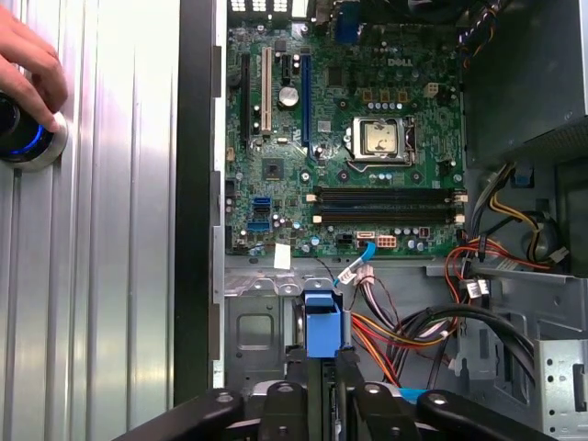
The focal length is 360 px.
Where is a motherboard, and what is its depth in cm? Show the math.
Position in the image: (344, 132)
Edges: (344, 255), (348, 44)
Apparent span = √((348 − 344)² + (255 − 44)²) = 211 px
Actual span ≈ 22.0 cm
Distance = focal length × actual span / apparent span = 360 × 22.0 / 211 = 37.5 cm
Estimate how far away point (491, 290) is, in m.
0.326
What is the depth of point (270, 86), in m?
0.362
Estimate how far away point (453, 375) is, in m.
0.367
